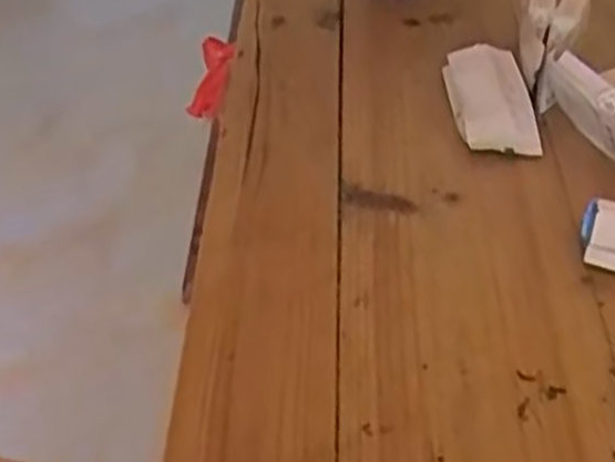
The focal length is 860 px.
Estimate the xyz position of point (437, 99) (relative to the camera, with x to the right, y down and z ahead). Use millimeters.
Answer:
(100, -101, 665)

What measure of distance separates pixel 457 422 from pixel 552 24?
0.347 metres

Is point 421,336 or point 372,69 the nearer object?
point 421,336

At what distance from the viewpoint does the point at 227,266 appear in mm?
520

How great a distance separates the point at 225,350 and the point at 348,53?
349mm

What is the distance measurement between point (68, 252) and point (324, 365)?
0.962 m

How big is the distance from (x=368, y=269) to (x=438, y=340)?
2.69 inches

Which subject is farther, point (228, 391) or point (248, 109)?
point (248, 109)

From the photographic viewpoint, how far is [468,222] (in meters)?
0.557

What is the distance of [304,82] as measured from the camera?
2.263 ft

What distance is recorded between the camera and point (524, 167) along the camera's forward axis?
1.978 ft

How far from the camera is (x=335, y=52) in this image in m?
0.727

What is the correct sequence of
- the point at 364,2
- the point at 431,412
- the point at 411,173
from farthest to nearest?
the point at 364,2
the point at 411,173
the point at 431,412

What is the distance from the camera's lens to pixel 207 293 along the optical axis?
500 mm

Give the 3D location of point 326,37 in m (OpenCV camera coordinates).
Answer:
(0.016, -0.164, 0.737)

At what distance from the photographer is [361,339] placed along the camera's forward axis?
1.575 ft

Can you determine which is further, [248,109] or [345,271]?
[248,109]

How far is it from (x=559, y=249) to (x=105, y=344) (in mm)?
943

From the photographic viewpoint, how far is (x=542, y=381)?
456 mm

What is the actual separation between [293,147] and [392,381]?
0.223m

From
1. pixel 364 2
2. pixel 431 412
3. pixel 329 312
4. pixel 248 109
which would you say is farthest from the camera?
pixel 364 2

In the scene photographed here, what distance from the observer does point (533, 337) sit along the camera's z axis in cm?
47.8

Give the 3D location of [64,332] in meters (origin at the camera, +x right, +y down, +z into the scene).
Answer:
(-0.379, 0.160, 1.340)
